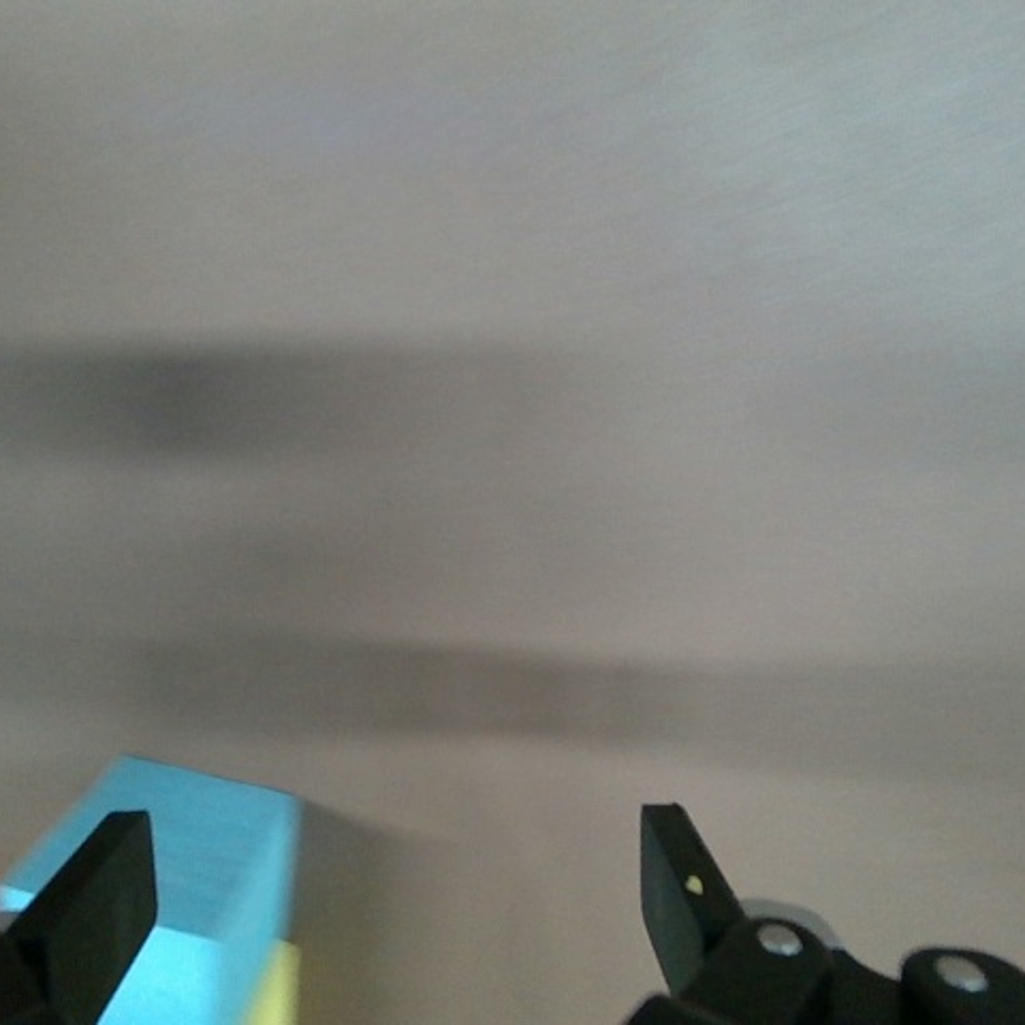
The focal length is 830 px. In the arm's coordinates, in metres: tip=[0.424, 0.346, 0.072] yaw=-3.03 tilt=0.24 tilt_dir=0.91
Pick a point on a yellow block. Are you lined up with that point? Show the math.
Yellow block: pixel (280, 983)
Where the gripper would land: (456, 652)
Offset right in the picture ≈ -0.060 m
Offset up in the picture ≈ -0.122 m
Picture right, in the arm's axes = (cos(yaw), sin(yaw)) = (cos(-3.03), sin(-3.03)) = (-0.994, -0.111)
Picture up, in the arm's axes = (-sin(yaw), cos(yaw)) = (0.111, -0.994)
Move = offset right × picture right + offset up × picture up = -0.060 × (-0.994, -0.111) + (-0.122) × (0.111, -0.994) = (0.046, 0.128) m
Goal = tip + move = (0.424, 0.346) + (0.046, 0.128) = (0.470, 0.474) m
Distance to move = √(0.046² + 0.128²) = 0.136 m
Lined up (within 0.02 m)? 0.136 ≥ 0.02, so no
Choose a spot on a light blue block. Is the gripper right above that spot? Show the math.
Light blue block: pixel (223, 831)
Where the gripper would land: (456, 652)
Offset right in the picture ≈ -0.066 m
Offset up in the picture ≈ -0.051 m
Picture right, in the arm's axes = (cos(yaw), sin(yaw)) = (cos(-3.03), sin(-3.03)) = (-0.994, -0.111)
Picture up, in the arm's axes = (-sin(yaw), cos(yaw)) = (0.111, -0.994)
Move = offset right × picture right + offset up × picture up = -0.066 × (-0.994, -0.111) + (-0.051) × (0.111, -0.994) = (0.060, 0.058) m
Goal = tip + move = (0.424, 0.346) + (0.060, 0.058) = (0.484, 0.404) m
Distance to move = √(0.060² + 0.058²) = 0.083 m
Lined up (within 0.02 m)? 0.083 ≥ 0.02, so no
